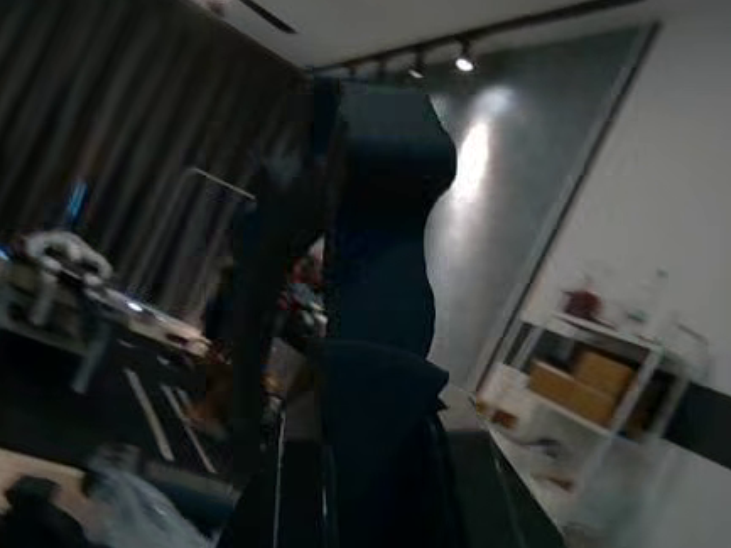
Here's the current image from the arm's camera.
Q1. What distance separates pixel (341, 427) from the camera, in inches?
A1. Looks like 3.3 in.

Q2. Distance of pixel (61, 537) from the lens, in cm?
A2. 47.6 cm or so.

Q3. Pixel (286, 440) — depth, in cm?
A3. I'd say 7.7 cm.

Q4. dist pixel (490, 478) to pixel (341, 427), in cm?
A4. About 1.9 cm, straight-line.

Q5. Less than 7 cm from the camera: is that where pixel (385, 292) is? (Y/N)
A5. N

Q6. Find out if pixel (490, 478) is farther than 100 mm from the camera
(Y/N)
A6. N

